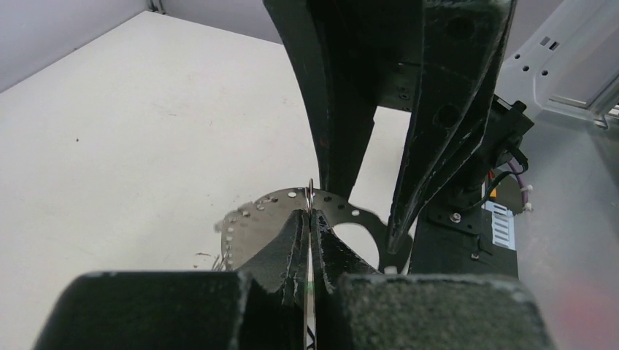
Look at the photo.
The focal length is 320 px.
| the spot at <45, 168> depth (from camera) | 16.9 inches |
| estimated depth of the spot at <23, 230> | 14.6 inches |
| foreground pick, the spot at <600, 183> vs the spot at <534, 36> | the spot at <534, 36> |
| the spot at <369, 14> distance from lens | 4.7 inches |
| line length the spot at <369, 14> to the spot at <23, 230> | 18.2 inches |
| the spot at <386, 178> depth estimate | 18.4 inches |
